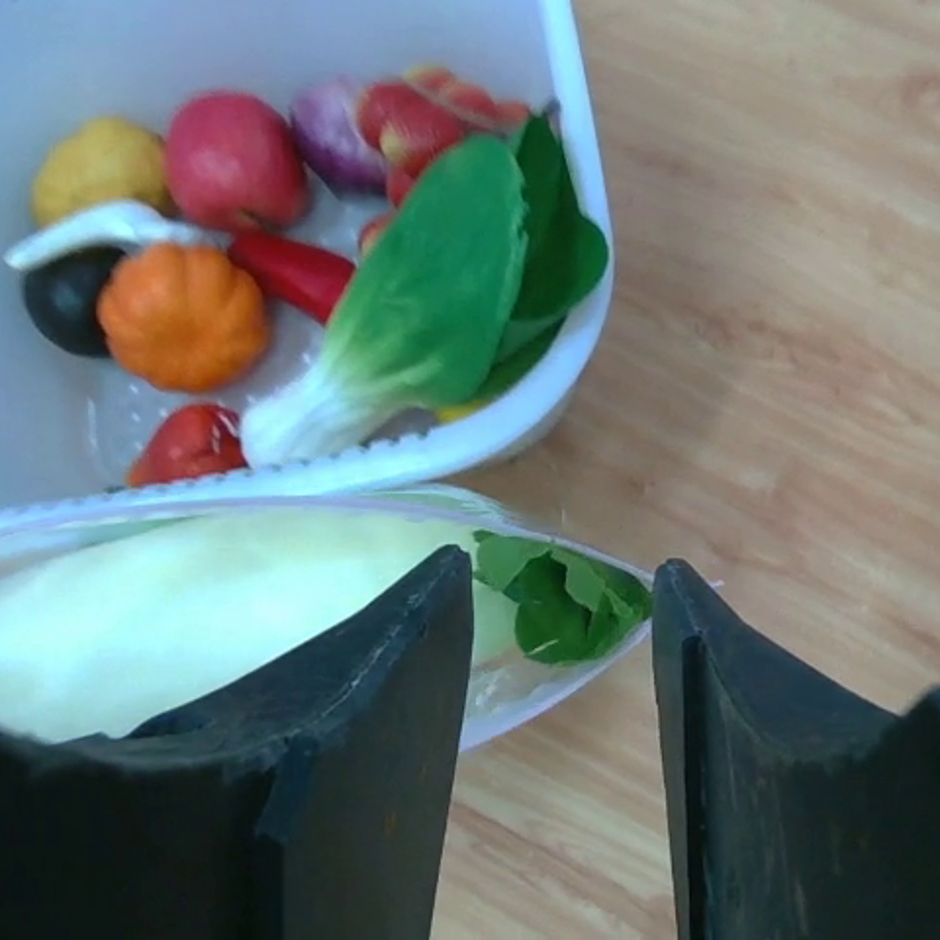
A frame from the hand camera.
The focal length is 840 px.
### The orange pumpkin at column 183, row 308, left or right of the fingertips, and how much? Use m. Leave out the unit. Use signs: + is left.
0.203

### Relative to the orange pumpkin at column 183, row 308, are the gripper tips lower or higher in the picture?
lower

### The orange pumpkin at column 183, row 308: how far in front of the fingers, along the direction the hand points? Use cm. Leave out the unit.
25.0

